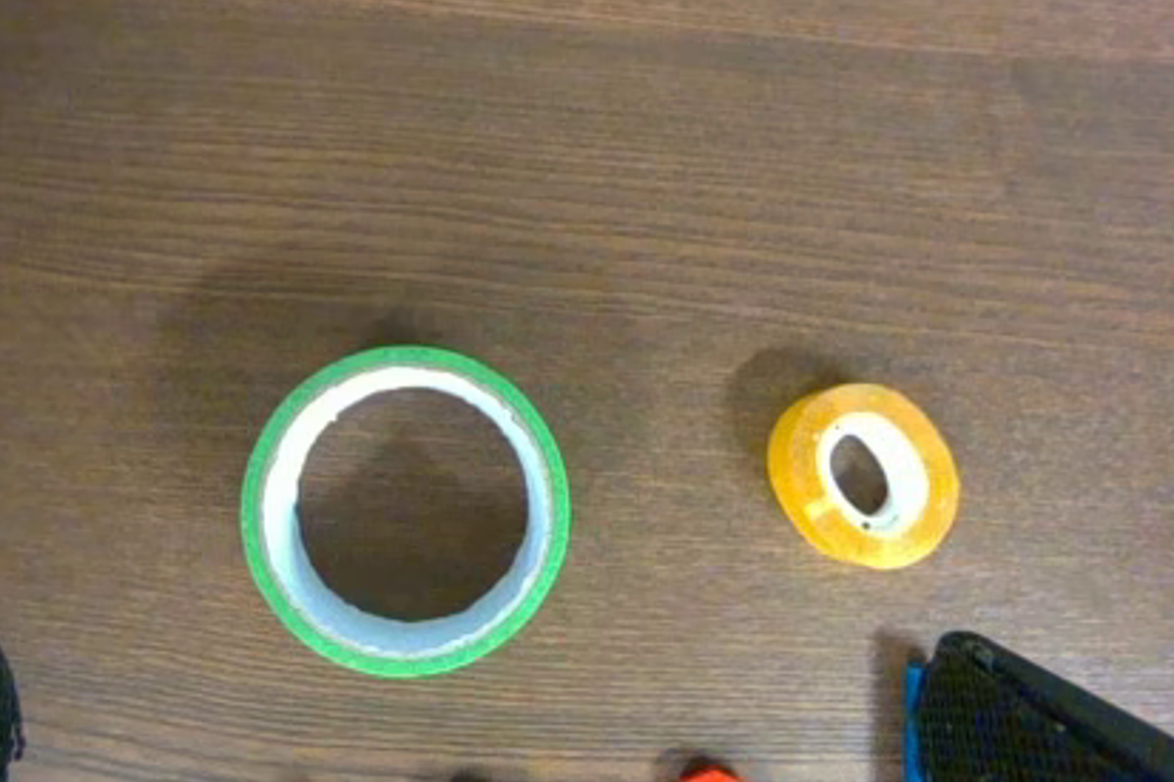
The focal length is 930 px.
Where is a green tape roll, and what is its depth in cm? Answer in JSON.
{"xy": [382, 646], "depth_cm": 25.0}
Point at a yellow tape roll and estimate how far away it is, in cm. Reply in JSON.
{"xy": [882, 538], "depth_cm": 28.6}
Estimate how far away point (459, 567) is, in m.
0.299
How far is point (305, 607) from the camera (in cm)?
25.2
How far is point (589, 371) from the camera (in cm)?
31.0
